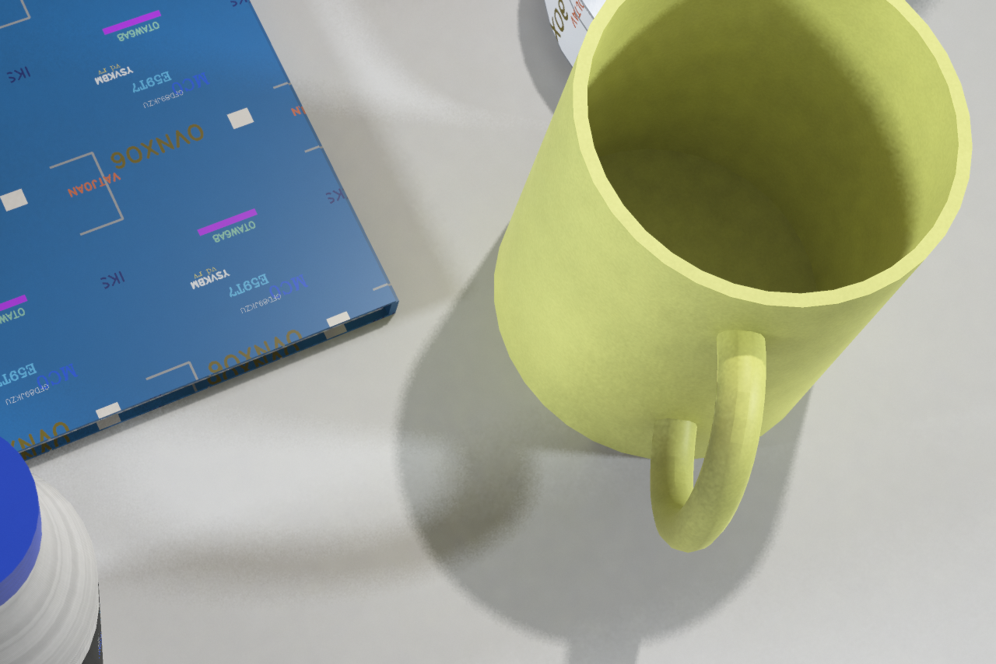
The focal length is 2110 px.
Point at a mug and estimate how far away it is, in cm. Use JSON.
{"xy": [741, 195], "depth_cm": 53.8}
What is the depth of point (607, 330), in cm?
45.9
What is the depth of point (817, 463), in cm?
52.0
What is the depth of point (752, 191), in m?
0.539
